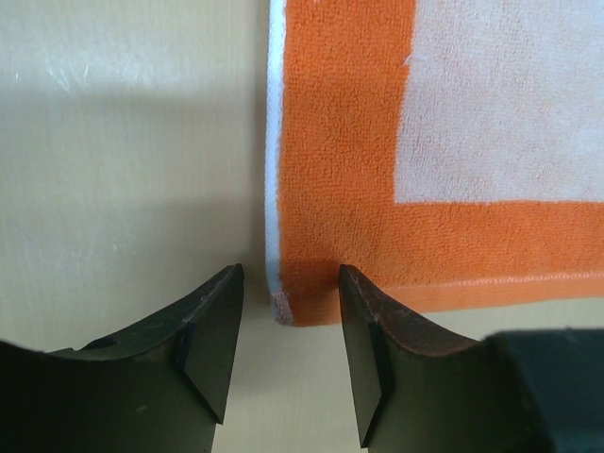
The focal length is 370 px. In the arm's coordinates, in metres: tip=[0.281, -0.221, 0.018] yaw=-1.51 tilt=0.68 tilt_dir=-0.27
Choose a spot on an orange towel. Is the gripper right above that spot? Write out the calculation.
Orange towel: at (340, 189)
Where the gripper would land: (286, 266)
Offset right in the picture ≈ 0.023 m
Offset up in the picture ≈ 0.032 m
Picture right, in the arm's axes = (cos(yaw), sin(yaw)) = (cos(-1.51), sin(-1.51)) = (0.061, -0.998)
Picture up, in the arm's axes = (-sin(yaw), cos(yaw)) = (0.998, 0.061)
Move = offset right × picture right + offset up × picture up = 0.023 × (0.061, -0.998) + 0.032 × (0.998, 0.061) = (0.033, -0.021) m
Goal = tip + move = (0.281, -0.221) + (0.033, -0.021) = (0.314, -0.242) m
Length of the move = √(0.033² + (-0.021)²) = 0.039 m
Lined up (within 0.02 m)? 0.039 ≥ 0.02, so no
